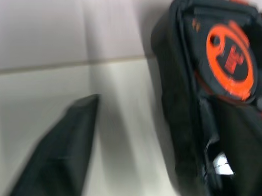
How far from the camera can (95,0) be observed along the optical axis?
0.12 metres

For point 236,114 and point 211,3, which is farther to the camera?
point 211,3

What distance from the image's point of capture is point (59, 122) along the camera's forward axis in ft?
0.24

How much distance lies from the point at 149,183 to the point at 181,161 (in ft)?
0.07

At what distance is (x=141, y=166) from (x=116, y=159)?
15 mm

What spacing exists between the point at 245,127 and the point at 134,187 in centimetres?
6.6

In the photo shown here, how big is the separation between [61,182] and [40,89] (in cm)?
5.1

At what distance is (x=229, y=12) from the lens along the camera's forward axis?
135 mm

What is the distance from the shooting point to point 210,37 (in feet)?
0.38

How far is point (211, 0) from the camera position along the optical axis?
0.415ft

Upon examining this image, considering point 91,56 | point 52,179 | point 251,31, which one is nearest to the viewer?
point 52,179

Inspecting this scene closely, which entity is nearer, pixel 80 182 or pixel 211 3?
pixel 80 182

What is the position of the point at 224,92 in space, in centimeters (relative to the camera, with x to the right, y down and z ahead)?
(5.2, -0.3, 10.9)

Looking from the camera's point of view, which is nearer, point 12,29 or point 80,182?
point 80,182

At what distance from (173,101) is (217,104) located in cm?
2.7

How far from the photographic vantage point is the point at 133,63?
0.12m

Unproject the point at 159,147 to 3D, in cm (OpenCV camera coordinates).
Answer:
(1.7, 2.9, 11.9)

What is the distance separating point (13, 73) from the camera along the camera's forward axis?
0.10m

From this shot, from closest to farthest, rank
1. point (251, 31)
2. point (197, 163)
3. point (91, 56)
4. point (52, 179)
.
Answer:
point (52, 179) < point (197, 163) < point (91, 56) < point (251, 31)

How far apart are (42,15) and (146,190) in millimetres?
111

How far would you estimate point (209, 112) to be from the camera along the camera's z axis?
0.10 meters

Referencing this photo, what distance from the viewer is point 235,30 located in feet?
0.44

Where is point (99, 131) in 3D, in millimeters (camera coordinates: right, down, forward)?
(-16, 18, 107)
